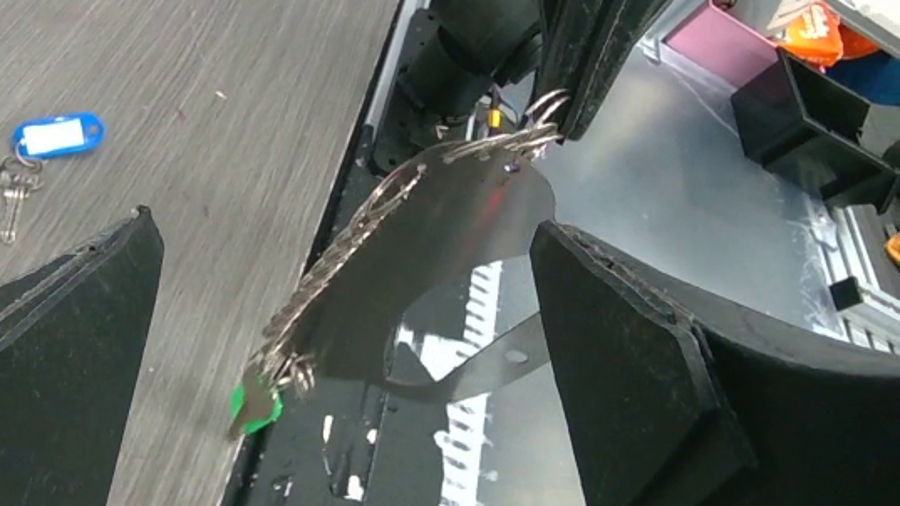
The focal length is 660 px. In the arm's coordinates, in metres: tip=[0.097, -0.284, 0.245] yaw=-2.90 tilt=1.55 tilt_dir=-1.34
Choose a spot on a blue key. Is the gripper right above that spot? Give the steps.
Blue key: at (52, 136)
Spot straight below the gripper: (161, 467)
Gap right in the picture ≈ -0.092 m
Gap up in the picture ≈ 0.162 m
Picture right, in the arm's axes = (cos(yaw), sin(yaw)) = (cos(-2.90), sin(-2.90)) = (-0.971, -0.239)
Picture up, in the arm's axes = (-sin(yaw), cos(yaw)) = (0.239, -0.971)
Move = gap right · picture right + gap up · picture up = -0.092 · (-0.971, -0.239) + 0.162 · (0.239, -0.971) = (0.128, -0.135) m
New position = tip + move = (0.097, -0.284) + (0.128, -0.135) = (0.225, -0.419) m
Distance to move = √(0.128² + (-0.135)²) = 0.186 m
Lined up (within 0.02 m)? 0.186 ≥ 0.02, so no
